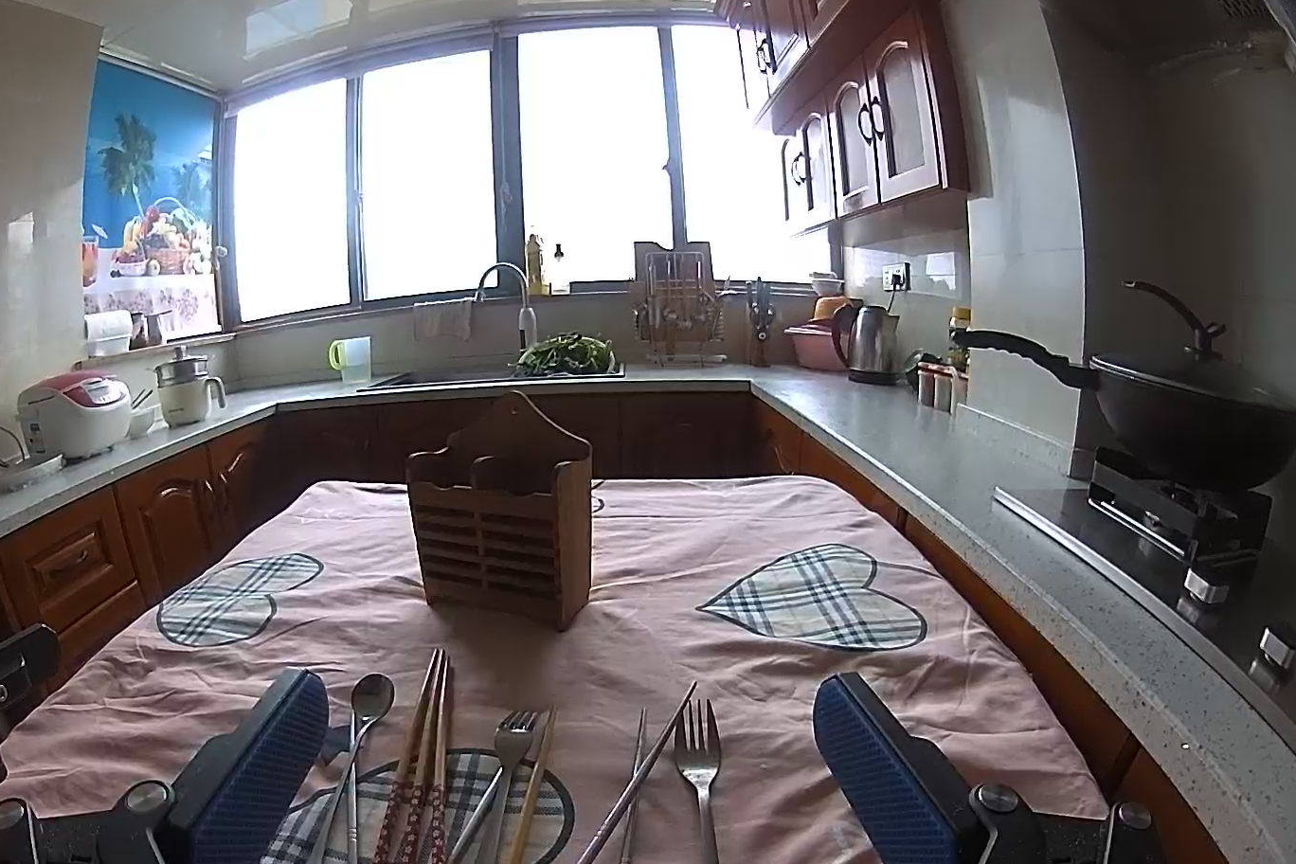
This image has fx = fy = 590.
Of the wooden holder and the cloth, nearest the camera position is the cloth.
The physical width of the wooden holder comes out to 15.9 centimeters.
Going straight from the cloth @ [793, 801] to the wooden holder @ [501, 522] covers 30.3 centimeters.
